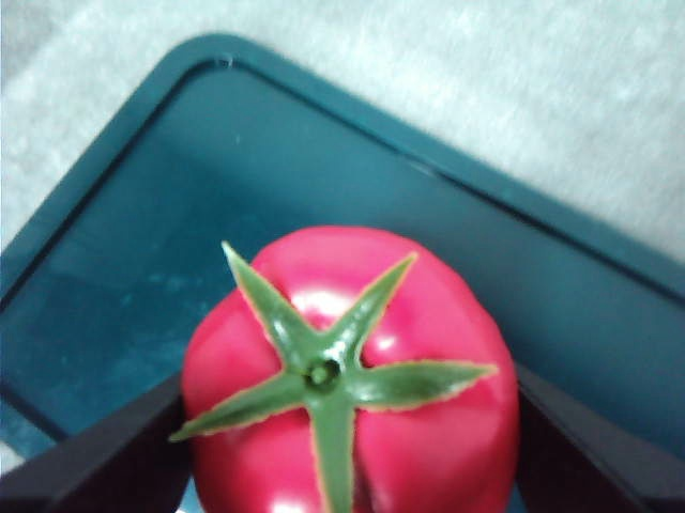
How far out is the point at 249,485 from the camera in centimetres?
8.1

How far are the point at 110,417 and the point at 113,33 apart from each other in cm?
17.0

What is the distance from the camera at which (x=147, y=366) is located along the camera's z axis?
6.25 inches

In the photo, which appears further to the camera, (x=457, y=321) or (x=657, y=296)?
(x=657, y=296)

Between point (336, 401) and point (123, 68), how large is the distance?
174mm

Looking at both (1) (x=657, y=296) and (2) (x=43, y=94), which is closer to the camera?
(1) (x=657, y=296)

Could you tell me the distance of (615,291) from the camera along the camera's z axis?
15.4cm

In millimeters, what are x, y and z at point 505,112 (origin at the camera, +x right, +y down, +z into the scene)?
(56, -52, 176)

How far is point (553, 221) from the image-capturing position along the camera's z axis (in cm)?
15.9

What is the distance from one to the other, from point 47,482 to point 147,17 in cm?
18.8

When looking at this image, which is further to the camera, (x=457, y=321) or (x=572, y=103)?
(x=572, y=103)

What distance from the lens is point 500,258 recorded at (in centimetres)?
16.0

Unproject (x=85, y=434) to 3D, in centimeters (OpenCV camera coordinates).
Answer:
(-4.6, 3.1, 8.5)

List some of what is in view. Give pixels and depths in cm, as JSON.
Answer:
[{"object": "tomato", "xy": [354, 385], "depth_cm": 8.2}, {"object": "dark tray", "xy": [138, 245], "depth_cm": 17.0}]

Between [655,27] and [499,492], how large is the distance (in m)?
0.18

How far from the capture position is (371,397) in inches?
3.18

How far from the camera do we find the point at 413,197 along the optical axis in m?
0.17

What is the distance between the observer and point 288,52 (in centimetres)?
18.9
